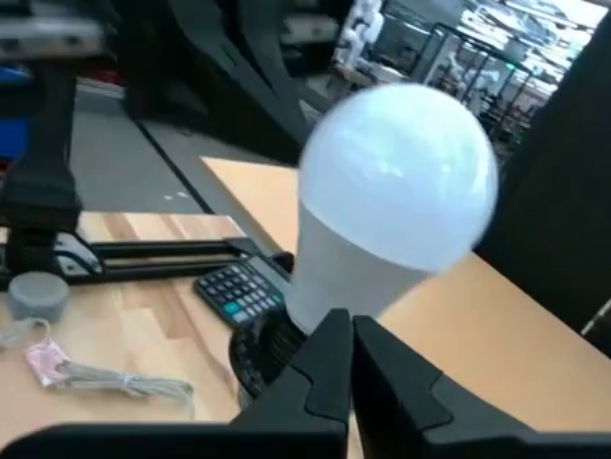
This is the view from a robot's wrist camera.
Operator: Which side of the calculator needs a block so the bulb can't slide sideways into it, left or right, from the camera's view?
Robot: Right.
Operator: Sweeping your gaze down the frame from its upper edge, which would you notice first, the bulb or the calculator?
Robot: The bulb.
Operator: In a mirror-image copy of the picture, is the bulb farther left than the calculator?
Robot: Yes.
Operator: Suppose the picture is drawn on a screen starting at its top row. Which shows up first, the calculator or the bulb?
Robot: The bulb.
